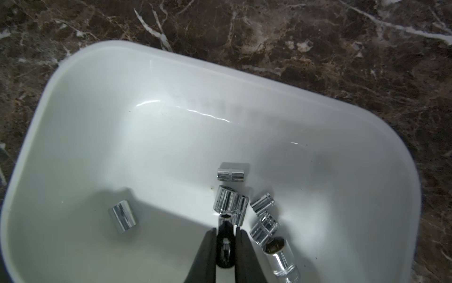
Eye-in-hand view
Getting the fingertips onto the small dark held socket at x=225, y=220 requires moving 0.0 cm left, 0.5 cm up and 0.6 cm forward.
